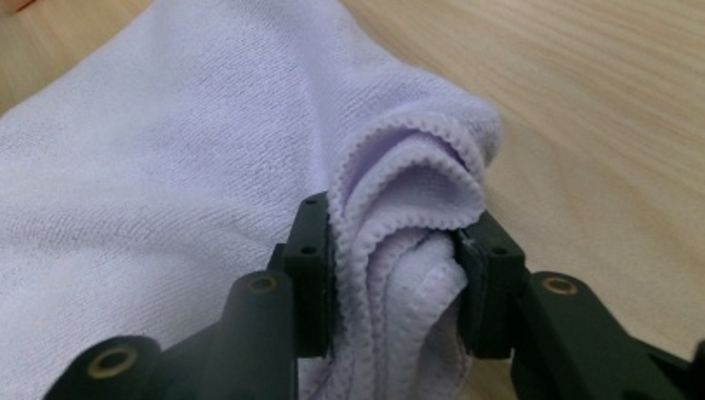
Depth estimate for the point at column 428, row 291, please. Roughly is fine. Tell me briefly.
The camera is separated from the point at column 428, row 291 by 8 centimetres.
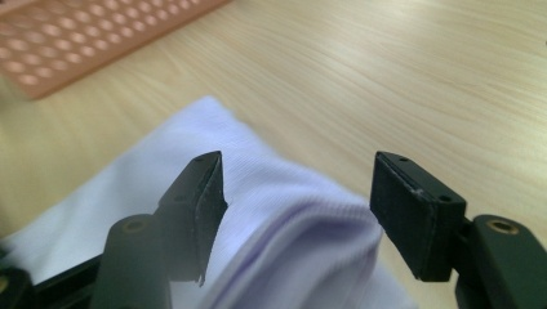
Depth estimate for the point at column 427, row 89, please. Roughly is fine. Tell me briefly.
The camera is separated from the point at column 427, row 89 by 24 centimetres.
